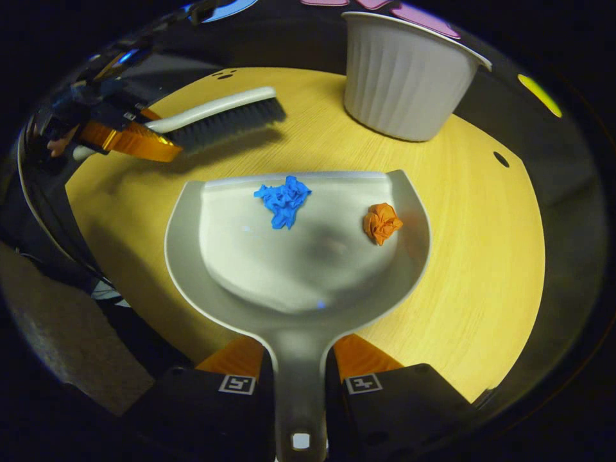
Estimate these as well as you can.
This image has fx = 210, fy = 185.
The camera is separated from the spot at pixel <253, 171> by 0.24 m.
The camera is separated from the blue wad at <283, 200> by 0.17 m.
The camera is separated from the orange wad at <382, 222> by 0.17 m.
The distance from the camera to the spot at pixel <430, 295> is 0.18 m.
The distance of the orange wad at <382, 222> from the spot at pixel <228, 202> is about 0.14 m.
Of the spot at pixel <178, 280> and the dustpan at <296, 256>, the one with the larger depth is the dustpan at <296, 256>.
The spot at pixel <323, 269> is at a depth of 0.16 m.
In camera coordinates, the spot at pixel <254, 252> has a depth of 0.17 m.
